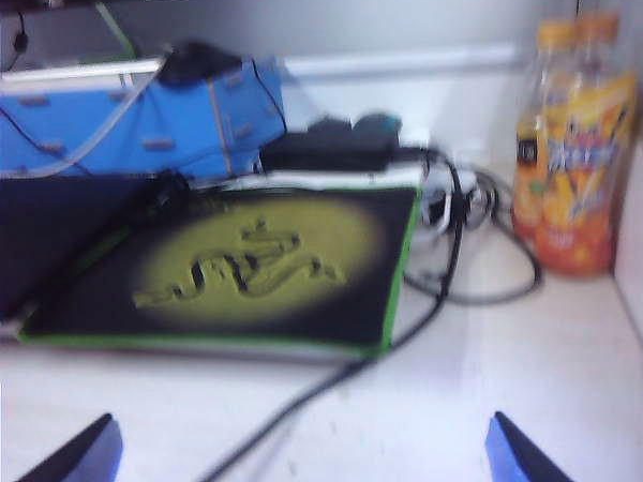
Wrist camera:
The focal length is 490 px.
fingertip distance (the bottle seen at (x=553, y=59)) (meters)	0.417
